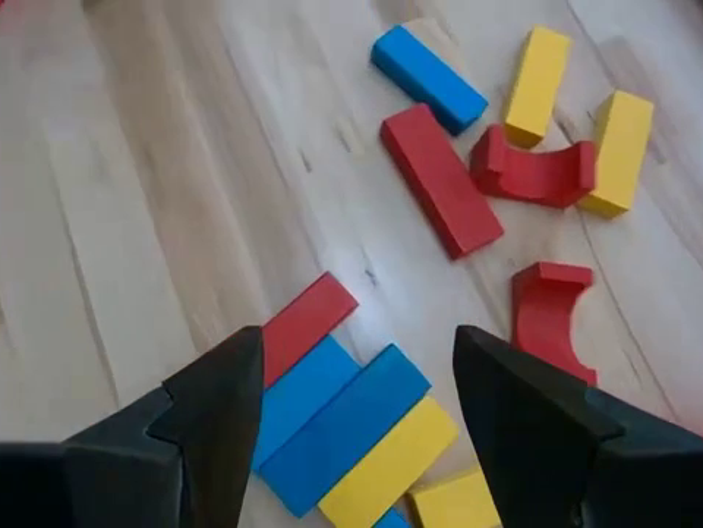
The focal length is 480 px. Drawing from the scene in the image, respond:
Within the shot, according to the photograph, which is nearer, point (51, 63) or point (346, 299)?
point (346, 299)

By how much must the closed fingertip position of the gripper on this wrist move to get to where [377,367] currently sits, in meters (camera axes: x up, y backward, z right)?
(-0.033, -0.129, 0.011)

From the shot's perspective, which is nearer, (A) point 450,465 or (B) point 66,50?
(A) point 450,465

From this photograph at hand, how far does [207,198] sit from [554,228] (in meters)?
0.203

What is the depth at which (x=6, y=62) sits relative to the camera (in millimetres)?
268

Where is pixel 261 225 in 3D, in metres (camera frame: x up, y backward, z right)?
(0.022, -0.264, -0.051)

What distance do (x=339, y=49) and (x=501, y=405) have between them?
0.272 meters

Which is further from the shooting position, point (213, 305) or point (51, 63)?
point (51, 63)

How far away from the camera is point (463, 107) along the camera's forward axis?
28.5 centimetres

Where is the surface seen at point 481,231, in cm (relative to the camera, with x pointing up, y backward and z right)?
(1.8, -26.7, 7.0)

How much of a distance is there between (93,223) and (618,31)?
0.359m

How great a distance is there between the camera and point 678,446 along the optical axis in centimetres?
6.0

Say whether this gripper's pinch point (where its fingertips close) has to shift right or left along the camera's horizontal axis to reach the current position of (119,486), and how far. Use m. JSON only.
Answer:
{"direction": "left", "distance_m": 0.024}

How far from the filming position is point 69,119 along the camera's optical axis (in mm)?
264

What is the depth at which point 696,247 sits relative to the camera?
0.299 m

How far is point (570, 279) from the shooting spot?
0.818ft

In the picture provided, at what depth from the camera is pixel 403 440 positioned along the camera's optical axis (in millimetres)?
232

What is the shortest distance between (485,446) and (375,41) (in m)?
0.260

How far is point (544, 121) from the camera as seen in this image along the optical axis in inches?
11.39

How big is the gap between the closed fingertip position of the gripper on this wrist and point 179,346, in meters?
0.162

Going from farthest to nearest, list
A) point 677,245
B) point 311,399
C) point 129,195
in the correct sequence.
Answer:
point 677,245 > point 129,195 > point 311,399

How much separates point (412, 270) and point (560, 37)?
0.586 ft

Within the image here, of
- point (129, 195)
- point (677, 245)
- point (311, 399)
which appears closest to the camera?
point (311, 399)

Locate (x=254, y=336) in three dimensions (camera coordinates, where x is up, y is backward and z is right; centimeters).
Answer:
(-1.5, -9.8, -2.1)

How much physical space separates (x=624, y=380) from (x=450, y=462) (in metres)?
0.109

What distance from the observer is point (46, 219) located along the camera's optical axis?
248 mm

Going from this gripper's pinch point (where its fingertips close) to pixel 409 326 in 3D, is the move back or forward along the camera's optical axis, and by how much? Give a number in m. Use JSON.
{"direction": "forward", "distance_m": 0.152}
